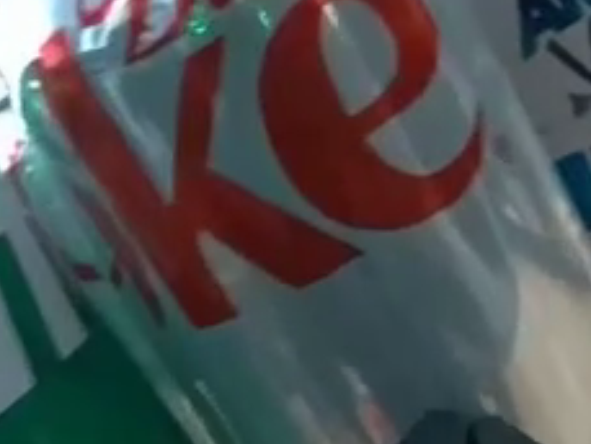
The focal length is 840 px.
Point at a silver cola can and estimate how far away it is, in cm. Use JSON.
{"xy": [295, 194], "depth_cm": 10.2}
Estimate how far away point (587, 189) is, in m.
0.166
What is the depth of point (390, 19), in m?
0.102
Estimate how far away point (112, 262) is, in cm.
11.4
